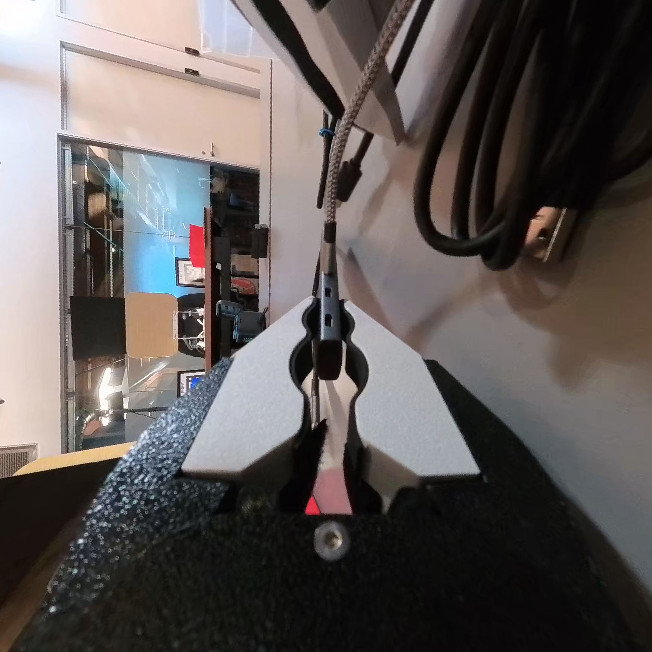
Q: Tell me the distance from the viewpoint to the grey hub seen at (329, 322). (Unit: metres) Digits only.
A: 0.119
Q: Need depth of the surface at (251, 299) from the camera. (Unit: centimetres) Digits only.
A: 181.5
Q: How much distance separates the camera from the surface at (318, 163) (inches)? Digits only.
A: 10.7
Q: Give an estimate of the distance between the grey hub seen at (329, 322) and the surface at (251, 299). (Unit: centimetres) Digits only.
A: 176.2
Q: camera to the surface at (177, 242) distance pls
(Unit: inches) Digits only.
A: 145.9
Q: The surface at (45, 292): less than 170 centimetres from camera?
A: nope
